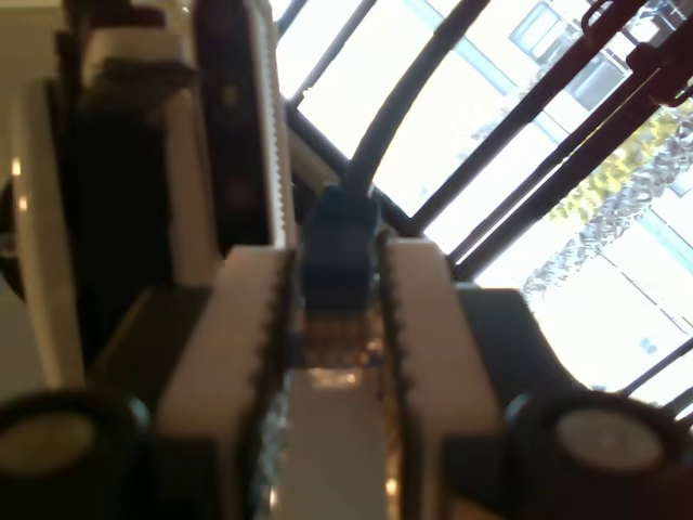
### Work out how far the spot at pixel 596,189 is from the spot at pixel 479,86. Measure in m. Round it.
0.7

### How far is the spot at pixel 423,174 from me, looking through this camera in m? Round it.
3.0

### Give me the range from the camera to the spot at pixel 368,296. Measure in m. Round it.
0.1

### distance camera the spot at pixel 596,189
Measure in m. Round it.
2.9

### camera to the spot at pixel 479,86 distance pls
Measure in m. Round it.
2.9

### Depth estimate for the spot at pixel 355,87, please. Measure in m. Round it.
3.1

